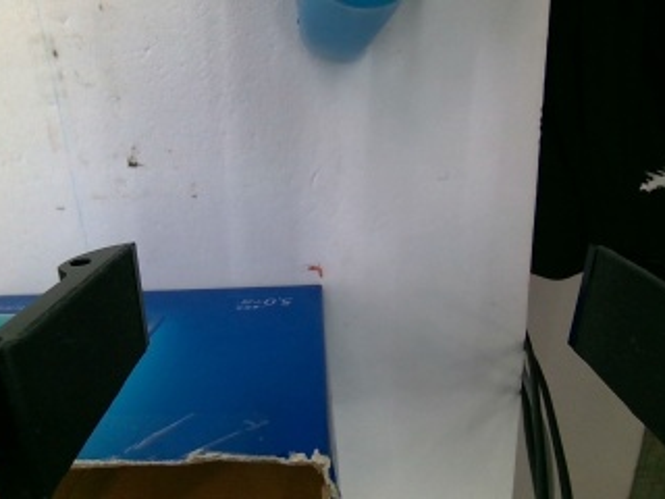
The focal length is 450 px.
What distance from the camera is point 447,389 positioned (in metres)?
0.33

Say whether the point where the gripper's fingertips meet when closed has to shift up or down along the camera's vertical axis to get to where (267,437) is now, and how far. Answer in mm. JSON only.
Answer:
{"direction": "down", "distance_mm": 59}

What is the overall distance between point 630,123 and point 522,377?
8.07 inches

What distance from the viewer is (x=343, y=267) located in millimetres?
305

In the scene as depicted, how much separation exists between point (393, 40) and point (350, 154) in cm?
7.1

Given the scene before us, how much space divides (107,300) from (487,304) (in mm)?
278

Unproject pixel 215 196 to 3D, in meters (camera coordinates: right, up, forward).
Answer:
(-0.076, 0.034, 0.289)

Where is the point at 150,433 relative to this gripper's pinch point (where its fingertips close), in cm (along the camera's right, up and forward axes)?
(-7.2, -5.9, 4.7)

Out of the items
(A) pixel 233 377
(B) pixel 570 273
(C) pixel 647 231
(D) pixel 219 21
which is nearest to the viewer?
(A) pixel 233 377

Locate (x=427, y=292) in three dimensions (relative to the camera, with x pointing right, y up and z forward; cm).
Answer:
(6.5, -2.9, 31.2)

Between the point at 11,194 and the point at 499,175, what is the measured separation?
316mm

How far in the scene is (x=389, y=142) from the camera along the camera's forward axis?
11.20 inches

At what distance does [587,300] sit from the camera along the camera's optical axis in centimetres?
9.4

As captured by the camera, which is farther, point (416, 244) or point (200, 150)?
point (416, 244)

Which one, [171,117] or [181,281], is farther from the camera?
[181,281]

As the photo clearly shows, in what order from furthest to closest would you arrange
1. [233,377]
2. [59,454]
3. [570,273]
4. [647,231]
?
[570,273] > [647,231] > [233,377] > [59,454]

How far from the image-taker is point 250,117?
277mm

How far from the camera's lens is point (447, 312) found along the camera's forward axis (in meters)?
0.32

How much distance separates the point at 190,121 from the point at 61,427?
0.23 m

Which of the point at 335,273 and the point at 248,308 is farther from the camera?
the point at 335,273

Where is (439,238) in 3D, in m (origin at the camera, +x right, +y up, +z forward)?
(0.071, 0.008, 0.302)

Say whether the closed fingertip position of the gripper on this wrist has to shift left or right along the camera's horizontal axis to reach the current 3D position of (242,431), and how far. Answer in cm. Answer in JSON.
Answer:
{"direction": "left", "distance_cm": 3.9}

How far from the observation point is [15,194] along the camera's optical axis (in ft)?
0.93

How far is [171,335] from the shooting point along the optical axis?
239 mm

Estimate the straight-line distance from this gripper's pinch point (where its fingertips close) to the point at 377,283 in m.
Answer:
0.20

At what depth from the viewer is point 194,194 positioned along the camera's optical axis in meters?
0.29

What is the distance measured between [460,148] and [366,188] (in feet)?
0.21
